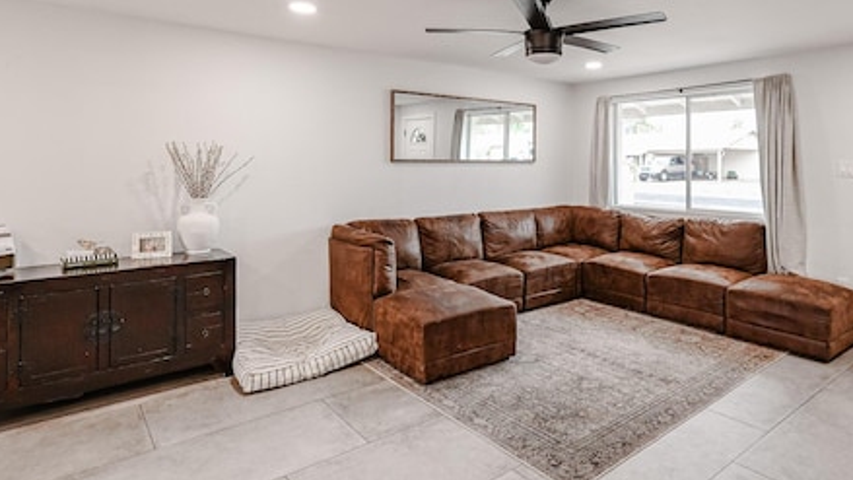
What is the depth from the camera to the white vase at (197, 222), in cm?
356.2
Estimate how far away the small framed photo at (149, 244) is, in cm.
342.8
